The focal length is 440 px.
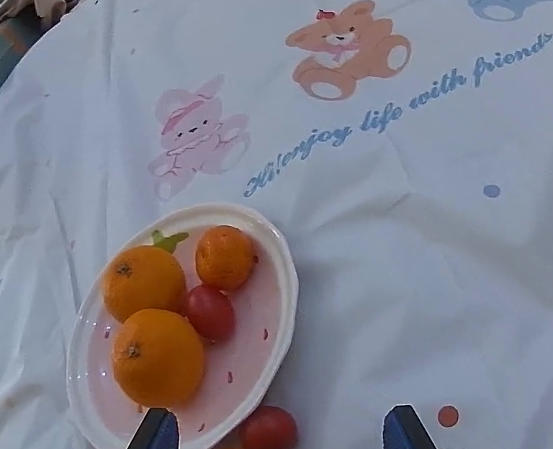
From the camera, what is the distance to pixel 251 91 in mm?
411

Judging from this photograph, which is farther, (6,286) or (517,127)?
(6,286)

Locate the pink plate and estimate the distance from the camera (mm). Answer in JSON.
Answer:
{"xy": [280, 286], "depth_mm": 274}

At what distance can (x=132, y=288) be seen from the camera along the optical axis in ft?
0.963

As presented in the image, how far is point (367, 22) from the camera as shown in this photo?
0.380 metres

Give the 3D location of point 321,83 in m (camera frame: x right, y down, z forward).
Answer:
(0.037, -0.122, 0.366)

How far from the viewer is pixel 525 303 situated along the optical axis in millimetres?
200

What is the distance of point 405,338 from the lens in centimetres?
22.1

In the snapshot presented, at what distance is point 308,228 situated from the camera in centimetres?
29.6

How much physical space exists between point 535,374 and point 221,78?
1.298 ft

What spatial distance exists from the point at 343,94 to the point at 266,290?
170 millimetres

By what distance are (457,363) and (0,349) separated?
42.5cm

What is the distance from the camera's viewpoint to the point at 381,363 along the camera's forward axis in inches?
8.66

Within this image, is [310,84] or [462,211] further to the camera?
[310,84]

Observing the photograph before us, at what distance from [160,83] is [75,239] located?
210mm

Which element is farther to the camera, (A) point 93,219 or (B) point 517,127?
(A) point 93,219

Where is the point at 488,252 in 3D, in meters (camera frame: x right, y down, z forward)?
(0.116, 0.012, 0.224)

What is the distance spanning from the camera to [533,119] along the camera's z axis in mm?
247
